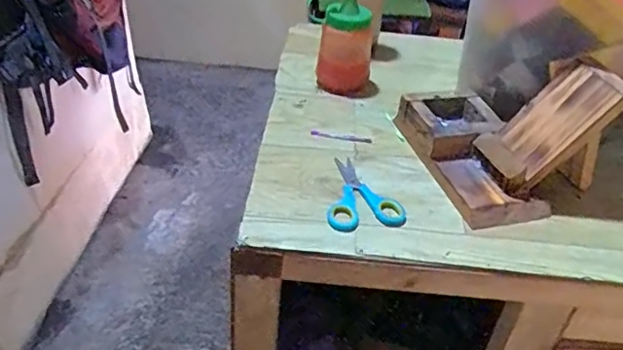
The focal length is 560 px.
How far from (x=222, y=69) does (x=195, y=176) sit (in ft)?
2.71

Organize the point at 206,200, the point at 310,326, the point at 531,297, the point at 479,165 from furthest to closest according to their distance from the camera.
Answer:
1. the point at 206,200
2. the point at 310,326
3. the point at 479,165
4. the point at 531,297

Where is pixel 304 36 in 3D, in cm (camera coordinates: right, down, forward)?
(-1.1, -21.5, 87.7)

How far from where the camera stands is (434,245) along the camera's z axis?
21.20 inches

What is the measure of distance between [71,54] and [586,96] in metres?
1.31

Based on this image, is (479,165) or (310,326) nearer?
(479,165)

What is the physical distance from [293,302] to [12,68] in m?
1.03

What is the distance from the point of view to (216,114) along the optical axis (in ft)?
8.26

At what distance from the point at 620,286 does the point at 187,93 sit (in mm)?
2228

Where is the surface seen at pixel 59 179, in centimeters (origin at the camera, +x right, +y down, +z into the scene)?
(-80.9, 1.4, 184.8)

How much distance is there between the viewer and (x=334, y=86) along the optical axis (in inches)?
30.39

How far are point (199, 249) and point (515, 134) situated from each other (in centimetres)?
151.3

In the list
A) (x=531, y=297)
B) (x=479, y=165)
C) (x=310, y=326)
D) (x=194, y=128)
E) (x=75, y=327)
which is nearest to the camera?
(x=531, y=297)

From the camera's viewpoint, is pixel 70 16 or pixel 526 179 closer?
pixel 526 179

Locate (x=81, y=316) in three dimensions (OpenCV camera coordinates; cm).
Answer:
(-69.0, 42.6, 171.7)

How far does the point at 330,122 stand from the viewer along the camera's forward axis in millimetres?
704

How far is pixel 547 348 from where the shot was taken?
57.9 centimetres

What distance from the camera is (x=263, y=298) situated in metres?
0.57

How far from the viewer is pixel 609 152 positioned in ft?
2.21

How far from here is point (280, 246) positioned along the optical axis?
52.2 centimetres

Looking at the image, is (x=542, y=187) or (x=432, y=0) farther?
(x=432, y=0)

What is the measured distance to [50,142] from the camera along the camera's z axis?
169.9cm

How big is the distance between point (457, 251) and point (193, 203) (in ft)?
5.62
